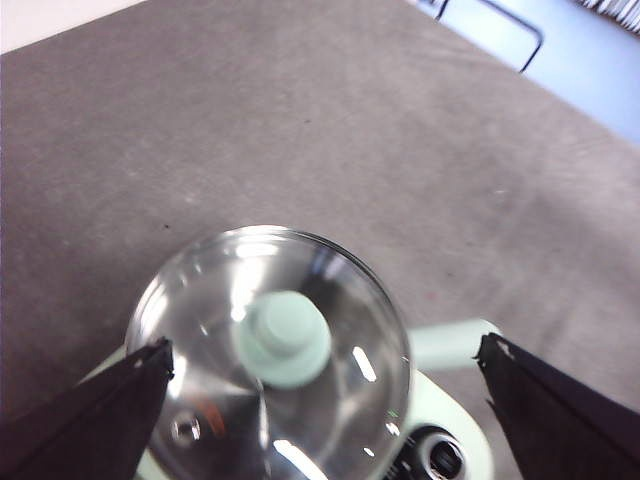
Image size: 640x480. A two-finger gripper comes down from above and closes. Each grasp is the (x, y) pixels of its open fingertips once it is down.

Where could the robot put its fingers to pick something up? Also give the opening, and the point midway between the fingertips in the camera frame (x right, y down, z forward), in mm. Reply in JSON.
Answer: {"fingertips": [[239, 287], [313, 401]], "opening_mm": 72, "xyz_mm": [-28, 55, 244]}

